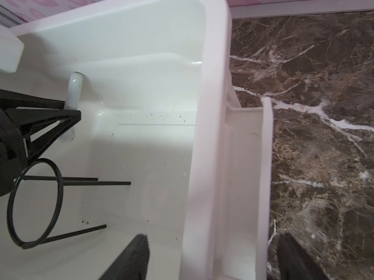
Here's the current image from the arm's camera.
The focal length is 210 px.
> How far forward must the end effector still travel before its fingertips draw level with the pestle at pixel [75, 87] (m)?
0.183
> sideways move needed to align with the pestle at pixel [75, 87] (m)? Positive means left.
0.162
